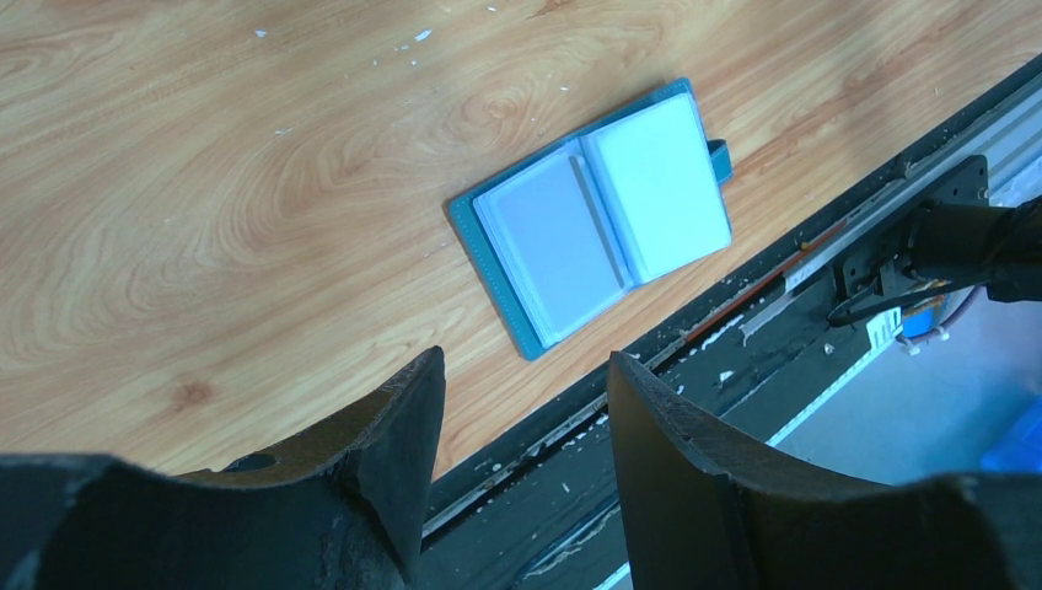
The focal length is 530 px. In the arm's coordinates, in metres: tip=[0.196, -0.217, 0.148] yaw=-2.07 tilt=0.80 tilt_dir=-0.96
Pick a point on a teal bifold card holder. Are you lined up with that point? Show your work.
Teal bifold card holder: at (602, 214)
Where the gripper would land if lowered straight down: (412, 286)
Offset right in the picture ≈ 0.108 m
Offset up in the picture ≈ 0.036 m
Picture right, in the arm's axes = (cos(yaw), sin(yaw)) = (cos(-2.07), sin(-2.07)) = (-0.479, -0.878)
Picture up, in the arm's axes = (-sin(yaw), cos(yaw)) = (0.878, -0.479)
Move = offset right × picture right + offset up × picture up = 0.108 × (-0.479, -0.878) + 0.036 × (0.878, -0.479) = (-0.020, -0.112) m
Goal = tip + move = (0.196, -0.217) + (-0.020, -0.112) = (0.176, -0.329) m
Length of the move = √((-0.020)² + (-0.112)²) = 0.114 m
Lined up (within 0.02 m)? 0.114 ≥ 0.02, so no
